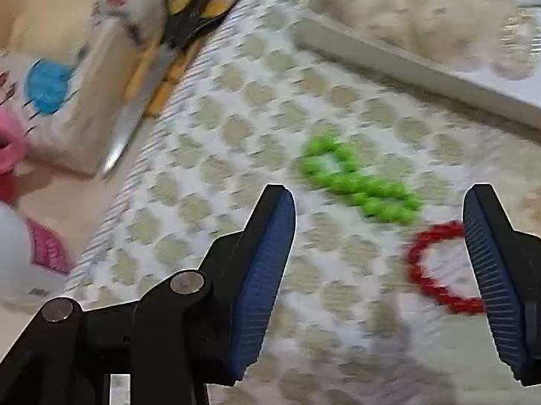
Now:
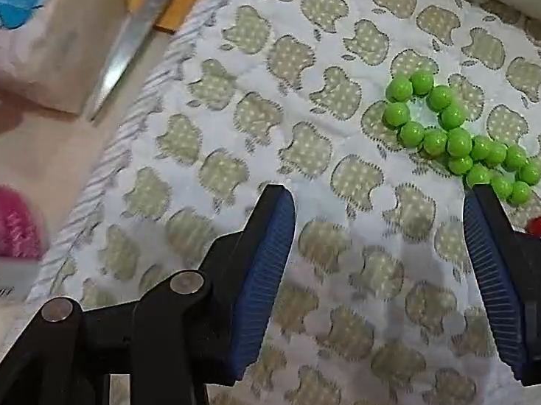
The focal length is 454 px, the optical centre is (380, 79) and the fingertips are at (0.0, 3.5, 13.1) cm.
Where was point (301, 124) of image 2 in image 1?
[245, 175]
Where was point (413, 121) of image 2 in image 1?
[324, 169]
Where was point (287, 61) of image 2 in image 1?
[235, 133]
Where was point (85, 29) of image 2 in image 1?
[98, 115]
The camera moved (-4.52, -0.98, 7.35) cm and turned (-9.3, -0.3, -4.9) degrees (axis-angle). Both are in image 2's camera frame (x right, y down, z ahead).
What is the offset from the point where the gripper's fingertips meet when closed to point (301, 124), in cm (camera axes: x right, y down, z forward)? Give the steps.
In image 1: (245, 175)
Lens distortion: too large to triangulate
Depth ~ 17.0 cm
Right of the camera = (x - centre x) * depth / focal length = (301 - 380) * 17.0 / 454 = -3.0 cm
Down from the camera = (y - centre y) * depth / focal length = (124 - 79) * 17.0 / 454 = 1.7 cm
Offset = (right, down, depth) - fingertips = (-3.0, 1.7, 17.0) - (0.0, 3.5, 13.1) = (-3.0, -1.8, 3.9) cm
Would the fingertips close on that exact spot? no
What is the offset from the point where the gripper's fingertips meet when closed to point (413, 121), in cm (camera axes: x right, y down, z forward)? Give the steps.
In image 1: (324, 169)
Lens distortion: small
Without the rotation = (324, 169) rotated by (9.3, 0.3, 4.9) degrees = (323, 89)
Parallax in x = 323 - 413 = -90 px
Pixels from centre = 323 - 380 = -57 px
Depth = (focal length * move right - pixels from centre * move ahead) / parallax = (454 * (-4.52) - (-57) * 7.35) / (-90) = (-2052.08 - (-418.95)) / (-90) = -1633.13 / (-90) = 18.1 cm
Right of the camera = (x - centre x) * depth / focal length = (413 - 380) * 18.1 / 454 = 1.3 cm
Down from the camera = (y - centre y) * depth / focal length = (121 - 79) * 18.1 / 454 = 1.7 cm
Offset = (right, down, depth) - fingertips = (1.3, 1.7, 18.1) - (0.0, 3.5, 13.1) = (1.3, -1.8, 5.0) cm
Would the fingertips close on that exact spot? no
